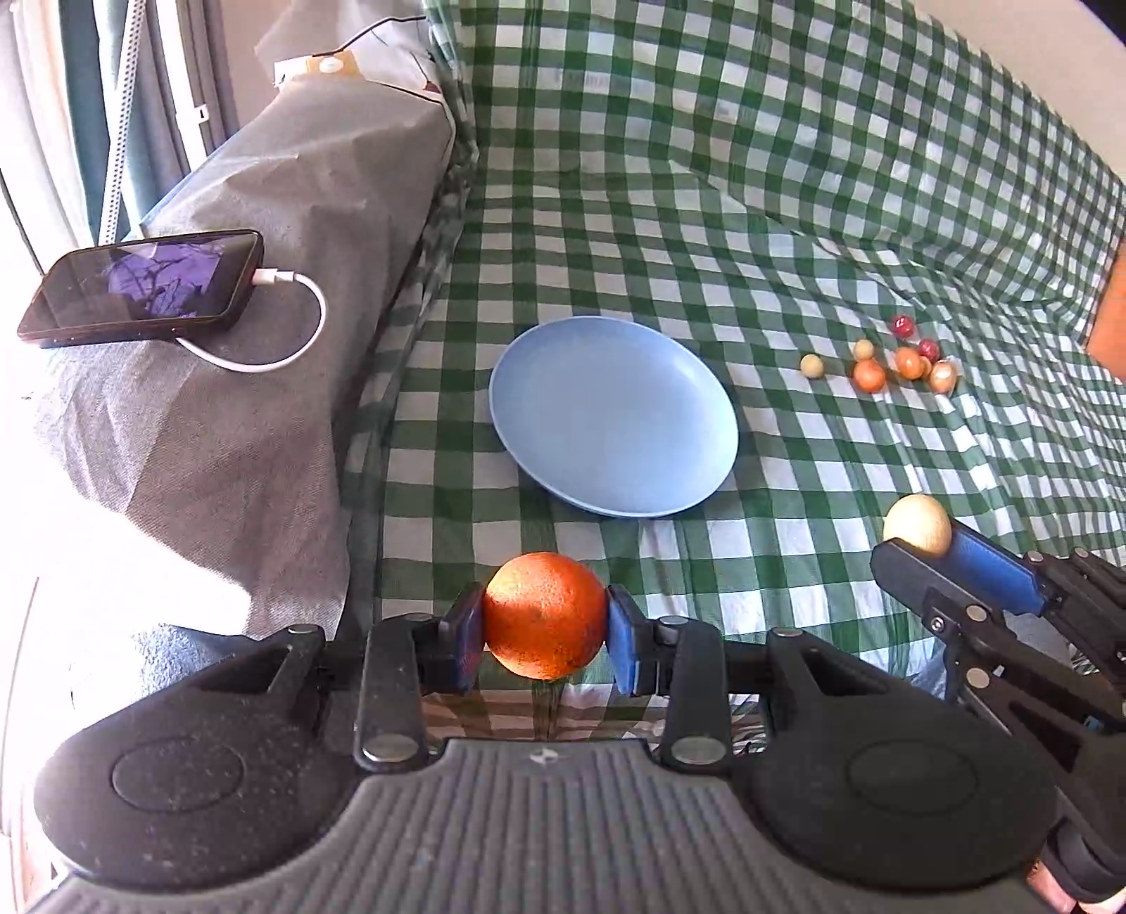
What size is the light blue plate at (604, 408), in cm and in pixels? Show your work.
Actual size ≈ 19.7 cm
Edge pixels: (500, 357), (726, 476)
Apparent size = √((726 − 500)² + (476 − 357)²) = 255 px
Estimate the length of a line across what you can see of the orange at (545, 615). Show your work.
Actual size ≈ 3.3 cm
Edge pixels: (545, 552), (545, 679)
Apparent size = 679 − 552 = 127 px
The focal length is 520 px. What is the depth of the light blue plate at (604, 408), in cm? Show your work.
Depth = focal length × actual size / apparent size = 520 × 19.7 / 255 = 40.2 cm
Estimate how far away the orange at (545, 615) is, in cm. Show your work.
Depth = focal length × actual size / apparent size = 520 × 3.3 / 127 = 13.5 cm
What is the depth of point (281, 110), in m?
0.346
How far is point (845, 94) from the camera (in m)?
0.512
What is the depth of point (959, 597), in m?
0.118
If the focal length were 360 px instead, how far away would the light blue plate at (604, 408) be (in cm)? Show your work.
Depth = focal length × actual size / apparent size = 360 × 19.7 / 255 = 27.8 cm
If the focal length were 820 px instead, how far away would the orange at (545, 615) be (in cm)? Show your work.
Depth = focal length × actual size / apparent size = 820 × 3.3 / 127 = 21.3 cm
